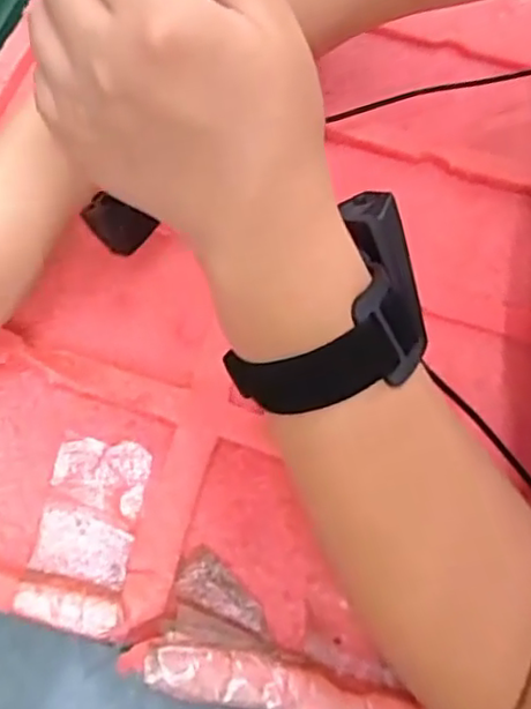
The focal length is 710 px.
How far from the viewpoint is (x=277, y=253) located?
236 mm

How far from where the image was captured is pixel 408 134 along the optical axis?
43.3cm

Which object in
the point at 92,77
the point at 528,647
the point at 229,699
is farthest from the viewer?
the point at 229,699

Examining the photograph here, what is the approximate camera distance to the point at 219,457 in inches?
14.39

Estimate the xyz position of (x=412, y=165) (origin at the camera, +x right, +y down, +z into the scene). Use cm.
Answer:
(9.1, -11.8, 43.6)

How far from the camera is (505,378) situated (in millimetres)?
399

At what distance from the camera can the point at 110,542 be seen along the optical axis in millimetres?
346

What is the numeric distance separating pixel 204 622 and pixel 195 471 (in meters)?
0.062

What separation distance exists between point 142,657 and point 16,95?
12.08 inches

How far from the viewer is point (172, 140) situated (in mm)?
212

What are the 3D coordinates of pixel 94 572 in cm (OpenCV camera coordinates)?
(-7.8, 9.4, 34.0)

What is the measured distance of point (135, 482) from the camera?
356mm

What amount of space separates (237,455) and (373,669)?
105 millimetres

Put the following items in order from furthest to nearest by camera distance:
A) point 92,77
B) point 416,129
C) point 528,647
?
point 416,129 → point 528,647 → point 92,77

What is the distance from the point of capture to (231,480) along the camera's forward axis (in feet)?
1.195

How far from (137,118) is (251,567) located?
22.3 centimetres

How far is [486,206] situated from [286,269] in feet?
0.794

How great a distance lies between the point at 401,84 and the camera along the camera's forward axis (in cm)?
45.8

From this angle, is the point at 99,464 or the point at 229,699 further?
the point at 99,464

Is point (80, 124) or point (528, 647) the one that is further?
point (528, 647)

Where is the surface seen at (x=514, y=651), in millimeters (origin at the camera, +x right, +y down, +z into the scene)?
(85, 99, 283)

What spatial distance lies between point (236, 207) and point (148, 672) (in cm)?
19.8
